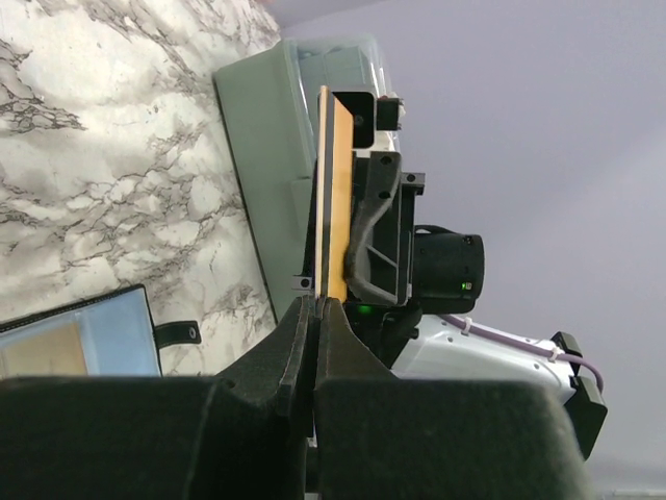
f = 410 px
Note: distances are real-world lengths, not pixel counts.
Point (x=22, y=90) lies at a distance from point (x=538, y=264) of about eighty-one centimetres.
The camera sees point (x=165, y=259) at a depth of forty centimetres.
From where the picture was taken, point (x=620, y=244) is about seventy-five centimetres away.
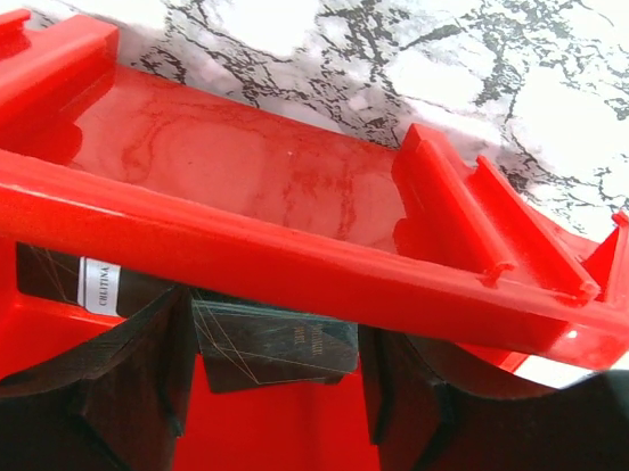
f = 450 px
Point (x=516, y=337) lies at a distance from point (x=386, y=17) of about eight centimetres.
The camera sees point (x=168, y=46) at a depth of twelve centimetres.
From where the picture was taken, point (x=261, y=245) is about six centimetres away.
